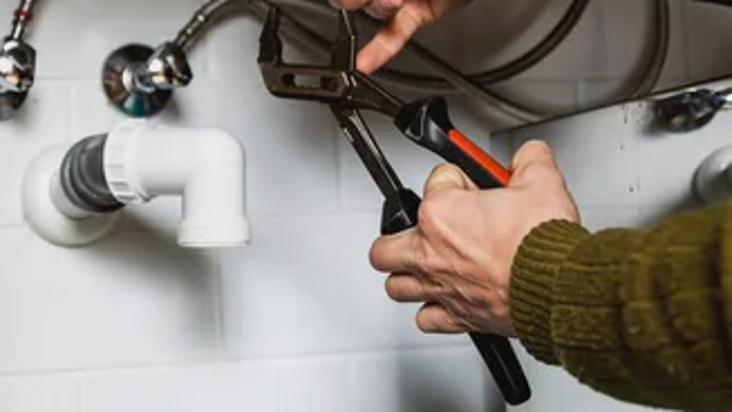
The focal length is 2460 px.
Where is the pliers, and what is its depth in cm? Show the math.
Location: (377, 164)
Edges: (274, 7), (529, 397)
Apparent size = sqrt((529 - 274)^2 + (397 - 7)^2) = 466 px
Physical size: about 27.7 cm
Depth = focal length * physical size / apparent size = 2460 * 27.7 / 466 = 146.2 cm
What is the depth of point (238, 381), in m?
1.63
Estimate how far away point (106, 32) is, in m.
1.63
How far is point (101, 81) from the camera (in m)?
1.62
